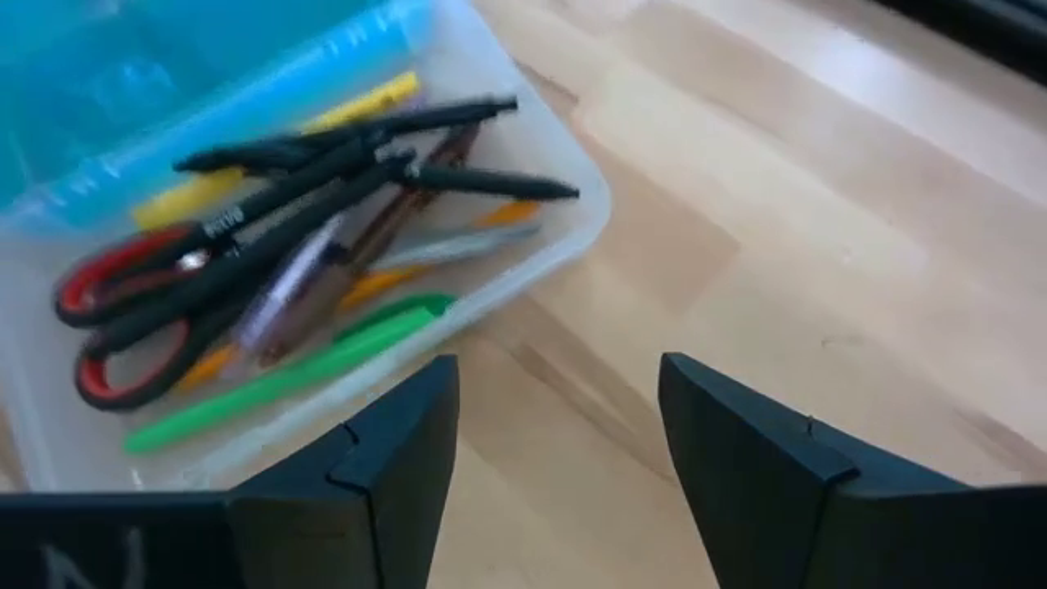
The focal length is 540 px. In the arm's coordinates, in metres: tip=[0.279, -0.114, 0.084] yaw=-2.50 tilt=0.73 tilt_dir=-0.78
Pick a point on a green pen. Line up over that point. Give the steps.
Green pen: pixel (401, 318)
Where the gripper would land: (583, 431)
Offset right in the image ≈ -0.067 m
Offset up in the image ≈ 0.041 m
Image right, in the arm's axes = (cos(yaw), sin(yaw)) = (cos(-2.50), sin(-2.50)) = (-0.801, -0.598)
Image up, in the arm's axes = (-sin(yaw), cos(yaw)) = (0.598, -0.801)
Move = offset right × image right + offset up × image up = -0.067 × (-0.801, -0.598) + 0.041 × (0.598, -0.801) = (0.078, 0.007) m
New position = tip + move = (0.279, -0.114) + (0.078, 0.007) = (0.357, -0.107) m
Distance to move = √(0.078² + 0.007²) = 0.078 m
Already lined up (within 0.02 m)? 0.078 ≥ 0.02, so no
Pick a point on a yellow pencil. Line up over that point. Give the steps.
Yellow pencil: pixel (193, 195)
Where the gripper would land: (583, 431)
Offset right in the image ≈ -0.162 m
Offset up in the image ≈ 0.097 m
Image right, in the arm's axes = (cos(yaw), sin(yaw)) = (cos(-2.50), sin(-2.50)) = (-0.801, -0.598)
Image up, in the arm's axes = (-sin(yaw), cos(yaw)) = (0.598, -0.801)
Move = offset right × image right + offset up × image up = -0.162 × (-0.801, -0.598) + 0.097 × (0.598, -0.801) = (0.188, 0.019) m
New position = tip + move = (0.279, -0.114) + (0.188, 0.019) = (0.467, -0.095) m
Distance to move = √(0.188² + 0.019²) = 0.189 m
Already lined up (within 0.02 m)? 0.189 ≥ 0.02, so no
